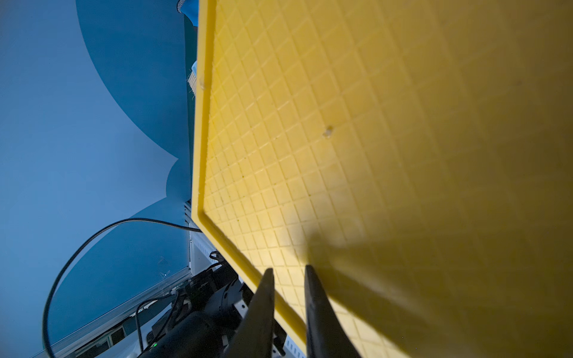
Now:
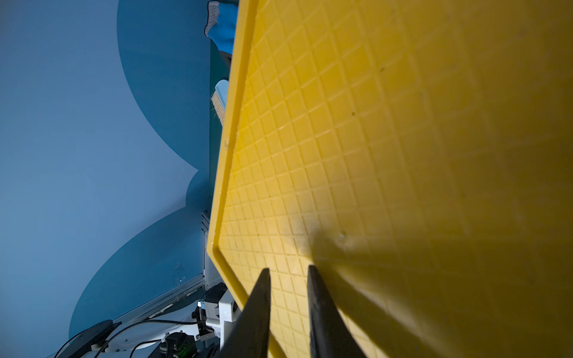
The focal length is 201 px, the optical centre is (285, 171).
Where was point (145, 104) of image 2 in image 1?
[114, 86]
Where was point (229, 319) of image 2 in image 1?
hidden
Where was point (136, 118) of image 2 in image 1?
[104, 102]
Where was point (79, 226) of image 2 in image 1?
[45, 222]
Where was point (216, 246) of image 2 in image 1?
[199, 209]
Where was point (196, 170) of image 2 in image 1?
[176, 159]
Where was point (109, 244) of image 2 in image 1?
[82, 241]
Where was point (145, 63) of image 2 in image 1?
[111, 40]
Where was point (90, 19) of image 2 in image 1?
out of view
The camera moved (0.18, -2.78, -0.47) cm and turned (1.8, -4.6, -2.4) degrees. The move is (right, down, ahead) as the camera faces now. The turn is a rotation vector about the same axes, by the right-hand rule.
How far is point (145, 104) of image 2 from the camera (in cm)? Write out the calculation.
Same point in image 1: (114, 86)
Lens distortion: small, but non-square pixels can throw off triangulation
Depth by eye: about 50.6 cm
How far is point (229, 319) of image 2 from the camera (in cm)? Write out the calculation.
Same point in image 1: hidden, so can't triangulate
Depth by eye: about 27.0 cm
